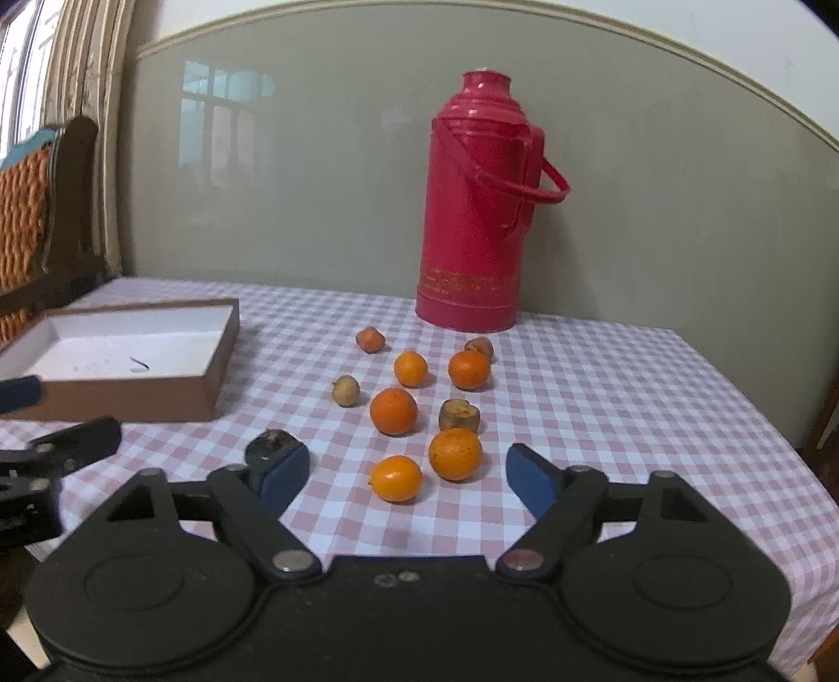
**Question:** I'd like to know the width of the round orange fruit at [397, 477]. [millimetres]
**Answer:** 31

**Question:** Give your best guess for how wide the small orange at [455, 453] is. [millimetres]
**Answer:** 35

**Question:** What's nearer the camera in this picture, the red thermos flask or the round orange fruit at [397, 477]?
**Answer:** round orange fruit

